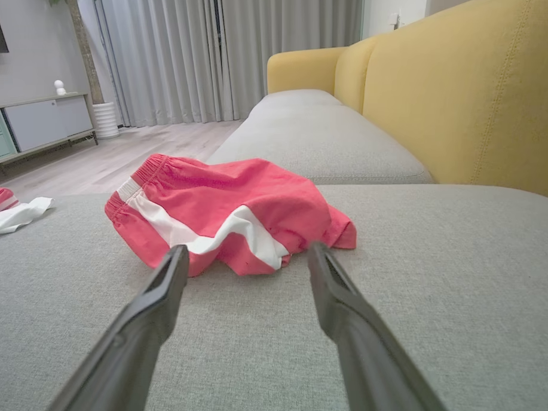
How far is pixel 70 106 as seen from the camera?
2521 millimetres

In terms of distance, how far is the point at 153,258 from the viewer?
24.9 cm

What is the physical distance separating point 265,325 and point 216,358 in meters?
0.043

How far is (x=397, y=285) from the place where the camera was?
254 millimetres

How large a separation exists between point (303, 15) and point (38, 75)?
2724mm

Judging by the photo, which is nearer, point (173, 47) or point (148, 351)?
point (148, 351)

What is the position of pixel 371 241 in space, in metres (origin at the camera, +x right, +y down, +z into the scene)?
(0.100, 0.038, 0.315)

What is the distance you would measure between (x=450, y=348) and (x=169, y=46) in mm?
4077

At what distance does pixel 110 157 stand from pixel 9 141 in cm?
68.1

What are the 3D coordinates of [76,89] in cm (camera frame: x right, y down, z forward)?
(-211.0, -124.4, 301.7)

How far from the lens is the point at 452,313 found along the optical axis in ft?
0.750

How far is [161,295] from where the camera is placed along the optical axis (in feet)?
0.261

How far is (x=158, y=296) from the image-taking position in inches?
3.11

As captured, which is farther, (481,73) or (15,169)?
(15,169)

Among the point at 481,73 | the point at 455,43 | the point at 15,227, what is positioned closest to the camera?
the point at 15,227

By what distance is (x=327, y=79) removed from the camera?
2.697 m

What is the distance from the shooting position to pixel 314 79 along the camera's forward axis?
2.719m

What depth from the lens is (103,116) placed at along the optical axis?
3065 millimetres

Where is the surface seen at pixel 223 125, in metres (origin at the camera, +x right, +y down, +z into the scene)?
(-0.597, -0.932, 3.469)

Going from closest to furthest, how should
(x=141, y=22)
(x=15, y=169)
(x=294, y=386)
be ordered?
(x=294, y=386) < (x=15, y=169) < (x=141, y=22)

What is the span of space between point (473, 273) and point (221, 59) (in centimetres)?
381.7

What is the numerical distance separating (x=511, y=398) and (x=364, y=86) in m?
1.593

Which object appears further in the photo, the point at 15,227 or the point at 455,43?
the point at 455,43
